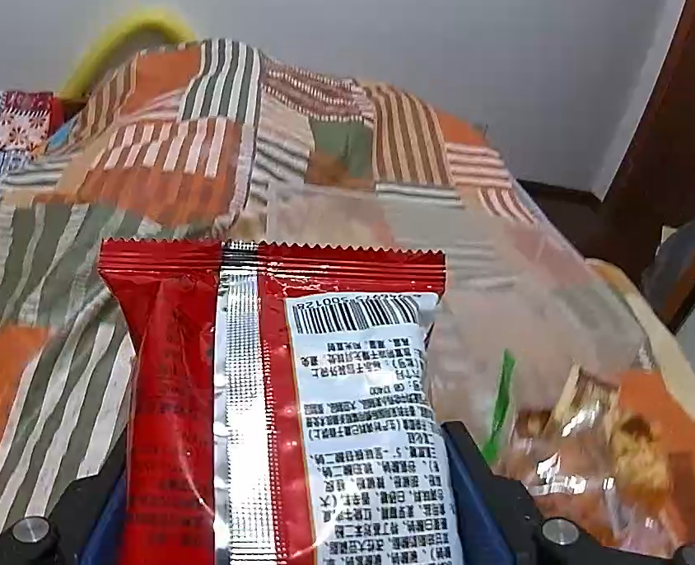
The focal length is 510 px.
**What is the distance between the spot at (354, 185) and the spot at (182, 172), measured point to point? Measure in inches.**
9.8

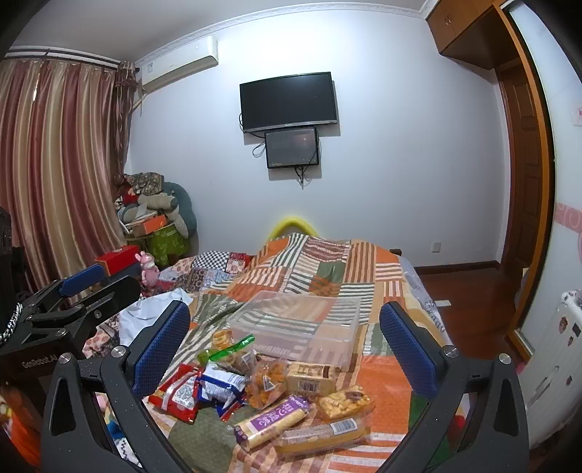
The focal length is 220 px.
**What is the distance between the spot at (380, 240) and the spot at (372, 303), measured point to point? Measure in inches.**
49.2

